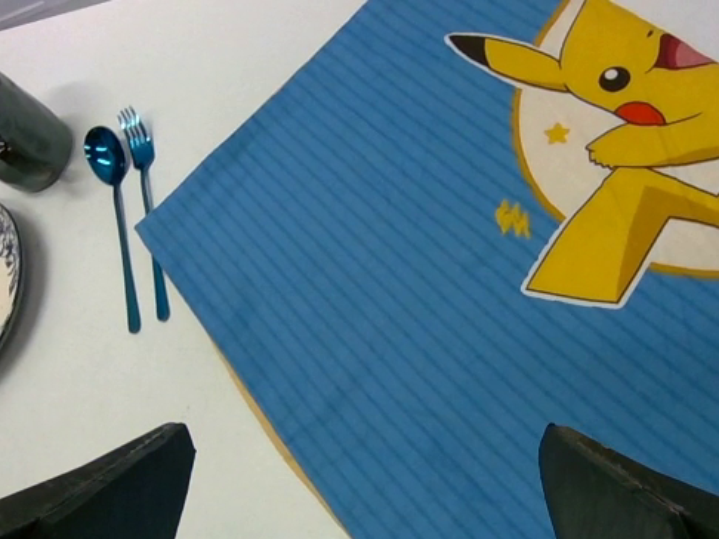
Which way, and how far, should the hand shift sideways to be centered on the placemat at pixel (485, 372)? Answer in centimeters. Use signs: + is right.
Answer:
7.6
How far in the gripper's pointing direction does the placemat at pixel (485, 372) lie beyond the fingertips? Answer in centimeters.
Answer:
14.6
